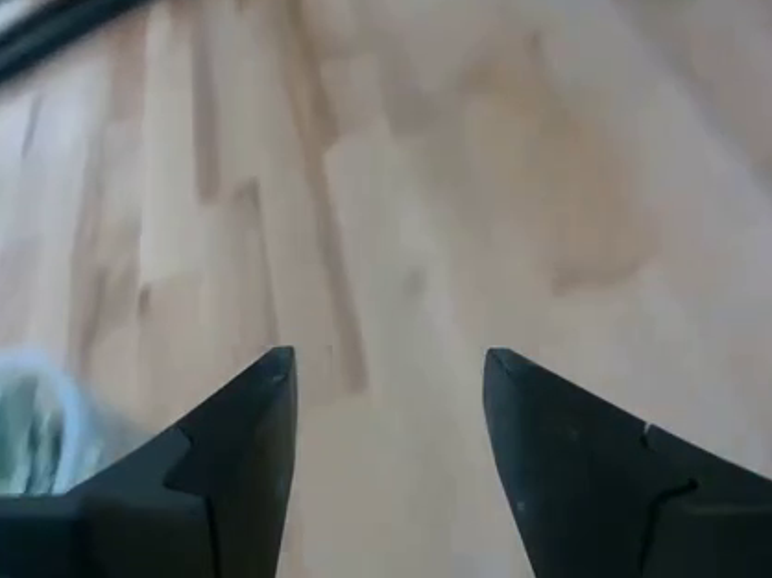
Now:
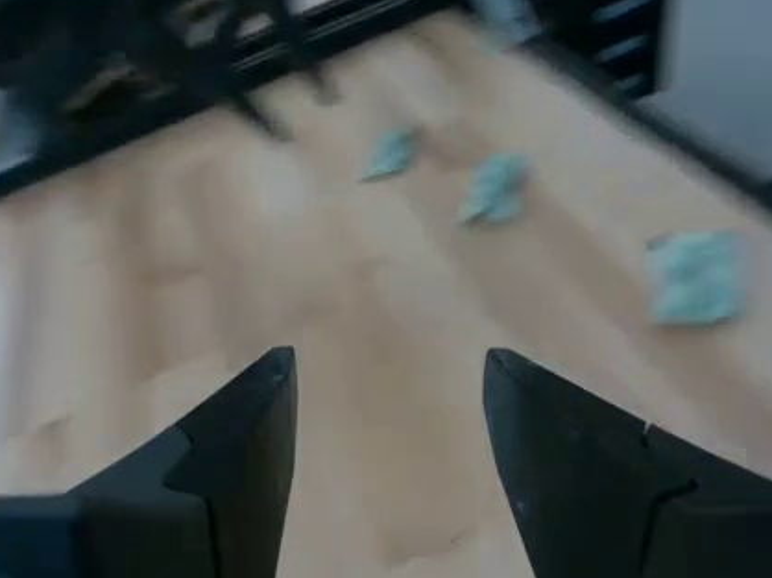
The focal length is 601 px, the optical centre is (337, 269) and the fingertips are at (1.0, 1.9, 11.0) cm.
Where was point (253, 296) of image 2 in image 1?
[417, 71]
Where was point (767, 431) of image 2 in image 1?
out of view
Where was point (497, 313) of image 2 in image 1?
[685, 79]
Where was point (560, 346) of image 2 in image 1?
[752, 114]
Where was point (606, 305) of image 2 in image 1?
out of view
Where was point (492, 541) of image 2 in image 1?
[663, 282]
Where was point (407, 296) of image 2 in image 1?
[583, 64]
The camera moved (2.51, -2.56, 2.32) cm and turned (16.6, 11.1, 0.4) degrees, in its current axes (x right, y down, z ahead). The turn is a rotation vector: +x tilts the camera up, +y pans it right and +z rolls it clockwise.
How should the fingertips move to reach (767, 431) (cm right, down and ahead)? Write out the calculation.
In image 1: out of view, so can't triangulate
Depth by eye ≈ 21.7 cm
Right of the camera ≈ 15.8 cm
Down from the camera ≈ 5.9 cm
Offset = (right, down, depth) - fingertips = (15.8, 5.9, 21.7) - (1.0, 1.9, 11.0) = (14.8, 4.0, 10.7) cm
Between the fingers? no
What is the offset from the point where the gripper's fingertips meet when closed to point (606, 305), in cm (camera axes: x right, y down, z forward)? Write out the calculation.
In image 1: out of view, so can't triangulate
Depth by eye ≈ 27.4 cm
Right of the camera = (x - centre x) · depth / focal length = (606 - 337) · 27.4 / 601 = 12.3 cm
Down from the camera = (y - centre y) · depth / focal length = (305 - 269) · 27.4 / 601 = 1.6 cm
Offset = (right, down, depth) - fingertips = (12.3, 1.6, 27.4) - (1.0, 1.9, 11.0) = (11.3, -0.3, 16.4) cm
Between the fingers? no
